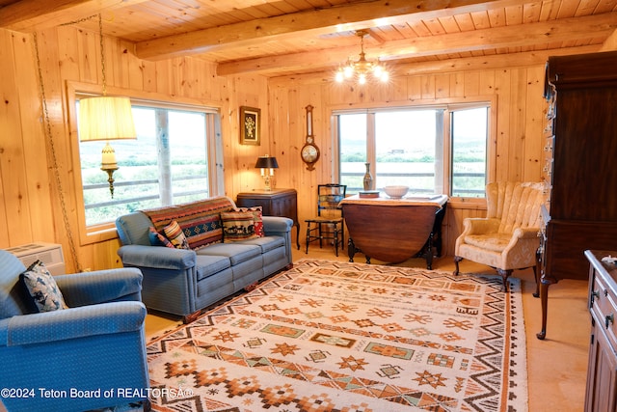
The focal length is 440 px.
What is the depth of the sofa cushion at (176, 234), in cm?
365.7
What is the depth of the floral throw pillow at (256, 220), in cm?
447.7
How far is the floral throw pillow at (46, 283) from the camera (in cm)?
216.0
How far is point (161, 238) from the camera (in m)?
3.537
